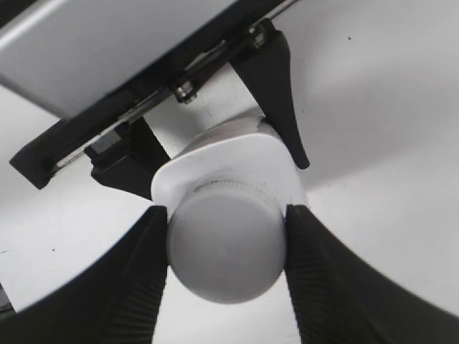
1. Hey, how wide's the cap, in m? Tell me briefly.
To grasp the cap, the gripper must open about 0.033m.
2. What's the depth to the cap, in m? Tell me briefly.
Measured from the camera, the cap is 0.098m away.
